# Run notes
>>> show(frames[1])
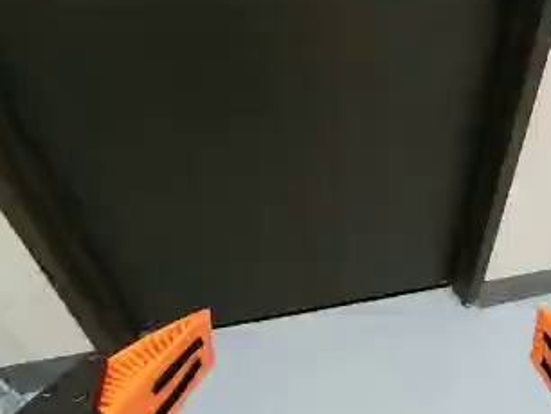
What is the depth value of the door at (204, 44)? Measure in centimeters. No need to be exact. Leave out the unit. 76
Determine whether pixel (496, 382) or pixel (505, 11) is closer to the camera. pixel (505, 11)
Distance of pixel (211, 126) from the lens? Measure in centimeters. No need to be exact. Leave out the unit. 87
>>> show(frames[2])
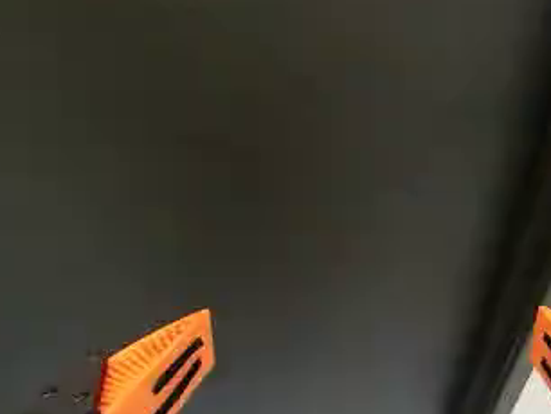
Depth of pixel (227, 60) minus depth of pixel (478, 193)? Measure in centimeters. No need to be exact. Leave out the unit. -9
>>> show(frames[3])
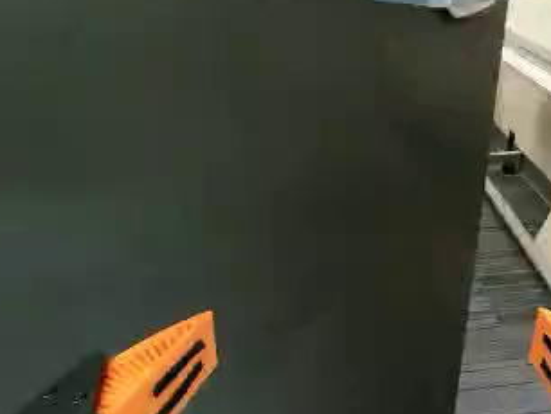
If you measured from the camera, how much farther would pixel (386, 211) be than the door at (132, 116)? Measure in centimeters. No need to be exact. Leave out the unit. 15
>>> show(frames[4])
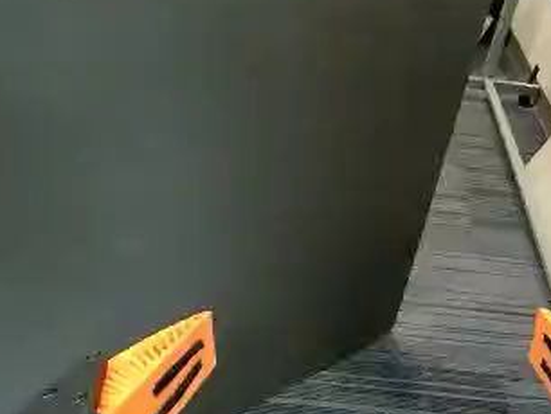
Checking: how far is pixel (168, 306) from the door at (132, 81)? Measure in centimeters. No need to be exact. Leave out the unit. 34
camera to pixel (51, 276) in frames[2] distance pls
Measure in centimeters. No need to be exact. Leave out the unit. 55
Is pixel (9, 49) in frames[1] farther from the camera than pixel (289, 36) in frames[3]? Yes.
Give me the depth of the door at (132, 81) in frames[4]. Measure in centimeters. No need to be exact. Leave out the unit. 45
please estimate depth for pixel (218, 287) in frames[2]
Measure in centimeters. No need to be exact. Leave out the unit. 57
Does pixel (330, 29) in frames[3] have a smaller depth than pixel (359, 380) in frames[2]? Yes.
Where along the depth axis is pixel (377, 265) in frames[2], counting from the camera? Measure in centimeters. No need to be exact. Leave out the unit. 55
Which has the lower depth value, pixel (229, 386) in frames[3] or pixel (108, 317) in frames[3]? pixel (108, 317) in frames[3]
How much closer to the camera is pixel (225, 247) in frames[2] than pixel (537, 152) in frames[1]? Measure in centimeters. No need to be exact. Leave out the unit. 34
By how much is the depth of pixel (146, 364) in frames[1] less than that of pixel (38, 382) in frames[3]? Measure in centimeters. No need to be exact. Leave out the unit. 13
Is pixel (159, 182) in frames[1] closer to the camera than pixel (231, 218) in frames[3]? No.
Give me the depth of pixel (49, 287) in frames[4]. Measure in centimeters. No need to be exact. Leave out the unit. 55
